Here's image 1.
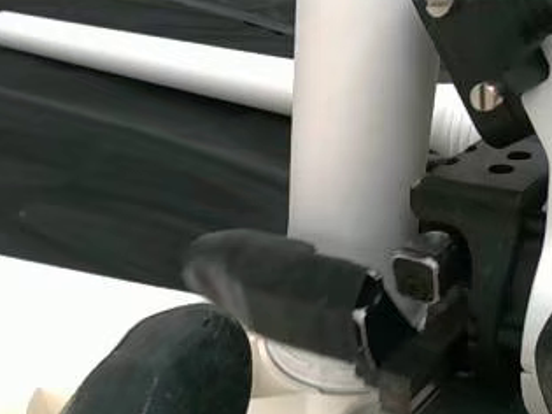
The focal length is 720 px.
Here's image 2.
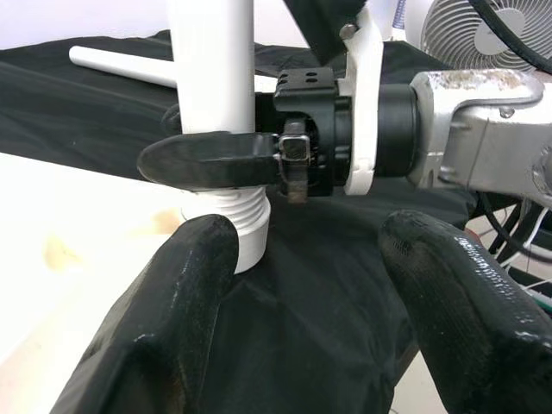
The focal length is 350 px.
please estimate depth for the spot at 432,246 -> 7.4 cm
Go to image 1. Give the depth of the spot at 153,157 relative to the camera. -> 38.9 cm
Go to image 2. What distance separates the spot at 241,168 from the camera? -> 14.5 cm
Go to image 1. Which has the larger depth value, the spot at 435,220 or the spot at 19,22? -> the spot at 19,22
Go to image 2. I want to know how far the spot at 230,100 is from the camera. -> 14.8 cm
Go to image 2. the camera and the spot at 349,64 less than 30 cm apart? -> yes
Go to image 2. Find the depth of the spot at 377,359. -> 17.3 cm
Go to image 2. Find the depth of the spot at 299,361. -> 17.0 cm
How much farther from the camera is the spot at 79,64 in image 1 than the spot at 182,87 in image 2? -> 29.3 cm
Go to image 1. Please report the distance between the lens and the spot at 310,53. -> 17.9 cm
